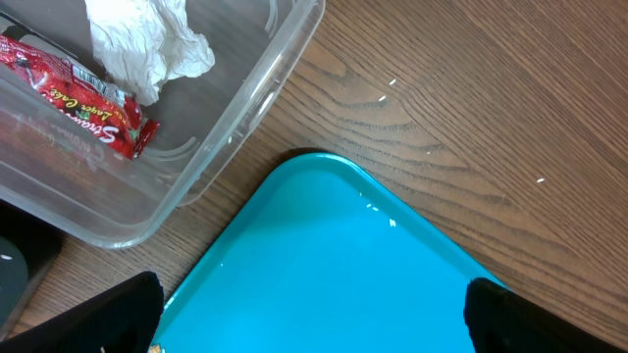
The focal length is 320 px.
How far does the hand have to reach forward to get level with the red wrapper? In centimetres, please. Tell me briefly.
Answer:
Approx. 12.1 cm.
What two moves in the plane normal to the approach direction would put the TCP in line with the red wrapper? In centimetres, please. Use a full sentence.
Answer:
13.5 cm to the left and 3.1 cm up should do it.
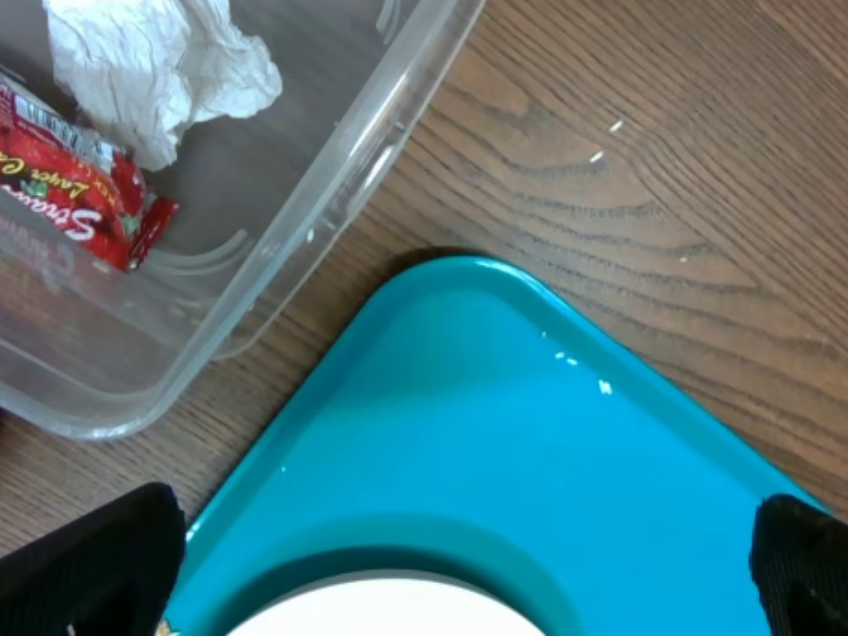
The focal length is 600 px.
How far does the hand have to reach forward to get level with the red wrapper? In centimetres, please. Tell me briefly.
Answer:
Approx. 12.1 cm.
What two moves in the plane normal to the approach direction would put the TCP in line with the red wrapper? In centimetres, please. Use a full sentence.
Answer:
13.5 cm to the left and 3.1 cm up should do it.
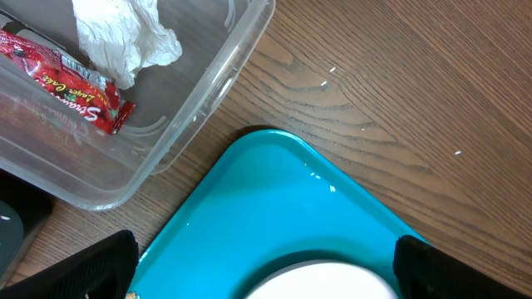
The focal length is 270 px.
How far does the hand have to reach forward to get level with the red wrapper? In centimetres, please. Tell me briefly.
Answer:
Approx. 12.1 cm.
What two moves in the plane normal to the approach direction would put the TCP in line with the red wrapper? In centimetres, please. Use a full sentence.
Answer:
13.5 cm to the left and 3.1 cm up should do it.
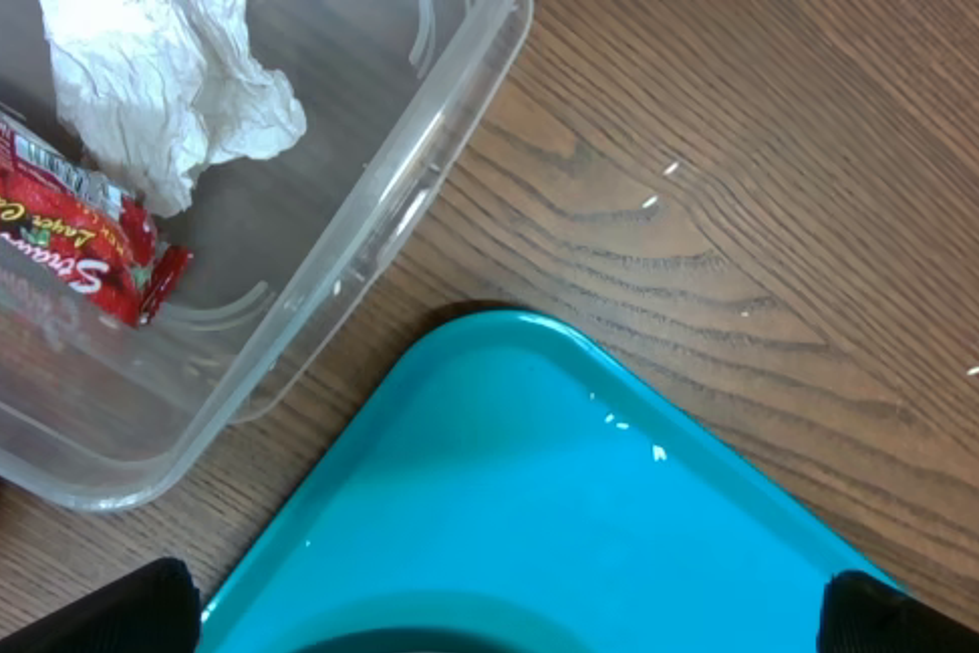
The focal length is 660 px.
How far does the hand have to reach forward to get level with the red snack wrapper? In centimetres, please. Tell me briefly.
Answer:
Approx. 12.1 cm.
What two moves in the plane normal to the approach direction would put the TCP in line with the red snack wrapper? In centimetres, please. Use a full sentence.
Answer:
13.5 cm to the left and 3.1 cm up should do it.
